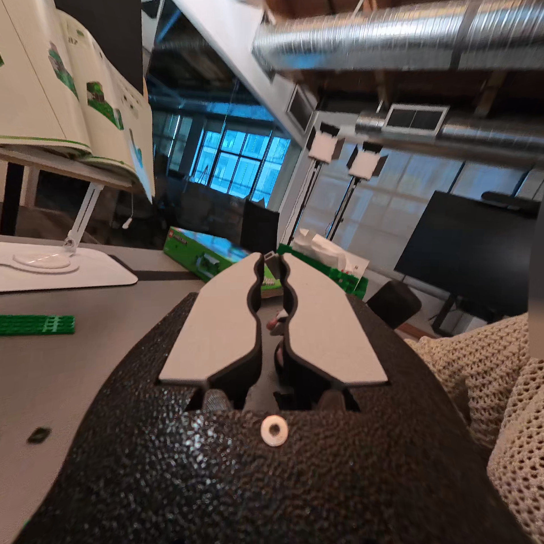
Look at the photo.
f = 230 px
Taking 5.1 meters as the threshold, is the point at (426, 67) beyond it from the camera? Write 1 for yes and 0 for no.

0

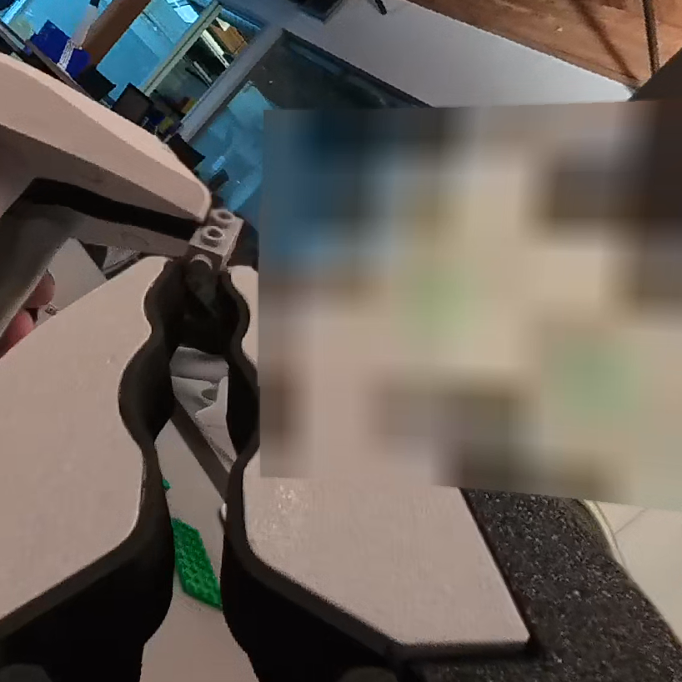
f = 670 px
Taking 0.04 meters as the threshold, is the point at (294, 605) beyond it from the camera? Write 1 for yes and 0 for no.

1

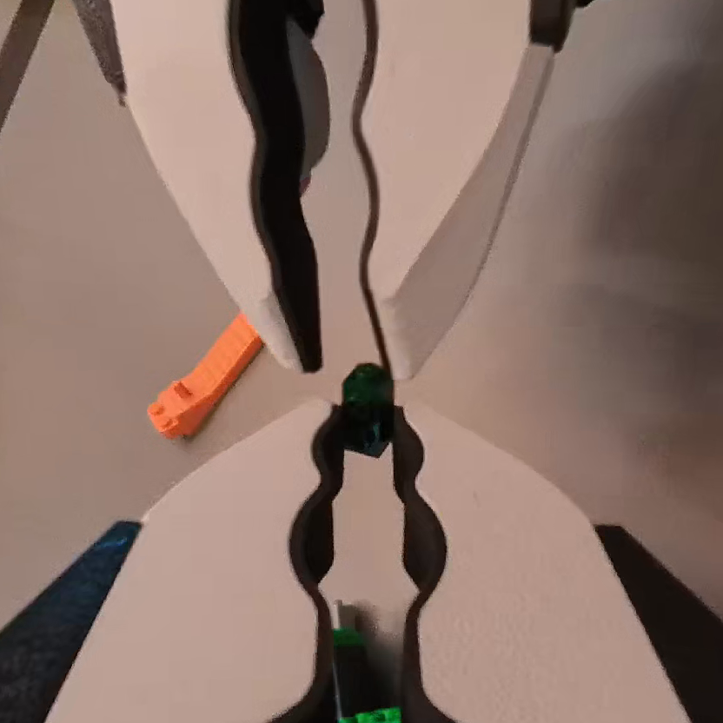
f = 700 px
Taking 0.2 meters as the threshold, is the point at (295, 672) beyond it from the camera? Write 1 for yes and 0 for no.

0

